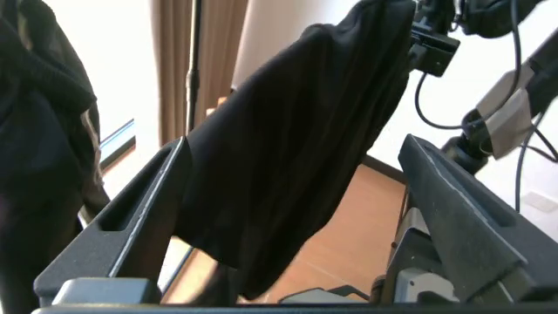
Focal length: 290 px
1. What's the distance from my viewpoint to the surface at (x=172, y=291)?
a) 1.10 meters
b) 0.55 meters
a
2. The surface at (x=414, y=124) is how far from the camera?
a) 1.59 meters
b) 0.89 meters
a
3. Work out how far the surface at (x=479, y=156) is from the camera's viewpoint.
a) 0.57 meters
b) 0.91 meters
a
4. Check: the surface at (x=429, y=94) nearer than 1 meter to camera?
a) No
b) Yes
a
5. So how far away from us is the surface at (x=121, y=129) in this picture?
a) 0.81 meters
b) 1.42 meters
b
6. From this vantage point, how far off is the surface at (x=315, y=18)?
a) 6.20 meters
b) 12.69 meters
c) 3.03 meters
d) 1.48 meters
d
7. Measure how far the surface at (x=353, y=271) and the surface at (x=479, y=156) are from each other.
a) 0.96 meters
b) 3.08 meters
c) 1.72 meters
a
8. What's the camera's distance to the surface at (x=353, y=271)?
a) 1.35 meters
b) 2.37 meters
a
